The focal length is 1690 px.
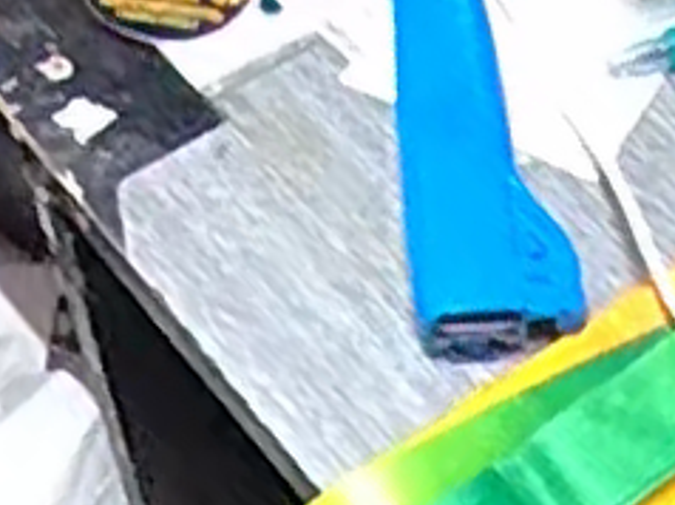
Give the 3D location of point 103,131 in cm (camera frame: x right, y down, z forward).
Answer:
(-6.1, -3.1, 45.4)

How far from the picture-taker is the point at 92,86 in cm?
46.5

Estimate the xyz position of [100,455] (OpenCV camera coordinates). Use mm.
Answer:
(-88, 76, 634)

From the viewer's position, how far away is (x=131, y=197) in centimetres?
43.8

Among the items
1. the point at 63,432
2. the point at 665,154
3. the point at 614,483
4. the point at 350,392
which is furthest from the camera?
the point at 63,432

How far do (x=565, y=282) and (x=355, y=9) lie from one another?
0.375ft

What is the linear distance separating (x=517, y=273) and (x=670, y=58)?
0.096 m

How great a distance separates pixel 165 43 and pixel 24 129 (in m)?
0.046

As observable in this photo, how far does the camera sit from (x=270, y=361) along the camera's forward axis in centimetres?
40.6

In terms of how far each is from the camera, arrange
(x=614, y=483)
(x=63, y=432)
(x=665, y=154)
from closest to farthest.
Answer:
(x=614, y=483), (x=665, y=154), (x=63, y=432)

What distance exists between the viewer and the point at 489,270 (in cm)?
39.5

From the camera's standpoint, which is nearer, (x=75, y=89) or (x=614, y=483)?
(x=614, y=483)

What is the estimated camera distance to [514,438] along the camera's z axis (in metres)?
0.373

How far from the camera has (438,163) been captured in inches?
16.53

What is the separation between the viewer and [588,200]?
431 millimetres

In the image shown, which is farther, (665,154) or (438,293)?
(665,154)

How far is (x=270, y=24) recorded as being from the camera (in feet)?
1.561

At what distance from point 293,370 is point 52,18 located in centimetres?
13.8

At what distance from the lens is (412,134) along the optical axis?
16.86 inches

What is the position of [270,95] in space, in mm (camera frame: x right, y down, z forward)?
(-18, -42, 456)

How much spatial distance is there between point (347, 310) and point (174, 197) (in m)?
0.058

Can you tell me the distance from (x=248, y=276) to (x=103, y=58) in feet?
0.284

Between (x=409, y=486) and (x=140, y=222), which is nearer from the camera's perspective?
(x=409, y=486)
